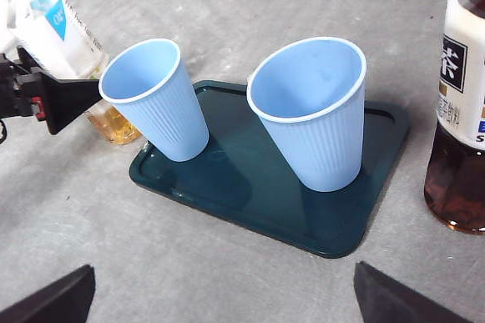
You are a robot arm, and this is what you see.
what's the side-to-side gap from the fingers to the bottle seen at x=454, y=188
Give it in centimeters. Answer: Something like 14.3 cm to the right.
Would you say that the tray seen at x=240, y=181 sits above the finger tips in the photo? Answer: Yes.
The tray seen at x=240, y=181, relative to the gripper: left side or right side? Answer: For the tray seen at x=240, y=181, it's right.
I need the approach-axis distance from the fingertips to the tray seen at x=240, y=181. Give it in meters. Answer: The tray seen at x=240, y=181: 0.242 m.
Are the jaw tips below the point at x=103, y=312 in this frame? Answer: No.
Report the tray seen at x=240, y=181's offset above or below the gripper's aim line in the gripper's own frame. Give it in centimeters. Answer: It's 5.9 cm down in the gripper's frame.
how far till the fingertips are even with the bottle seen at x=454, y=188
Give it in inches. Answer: 4.6 in ahead.
